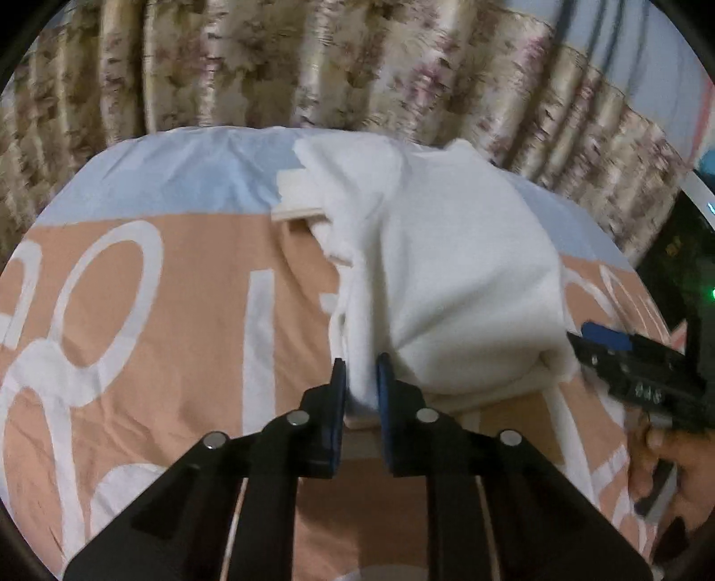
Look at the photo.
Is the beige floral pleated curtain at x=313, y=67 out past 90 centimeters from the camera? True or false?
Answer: false
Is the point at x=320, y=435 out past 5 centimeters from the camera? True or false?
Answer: true
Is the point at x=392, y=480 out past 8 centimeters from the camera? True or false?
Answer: true
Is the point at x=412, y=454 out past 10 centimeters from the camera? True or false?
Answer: false
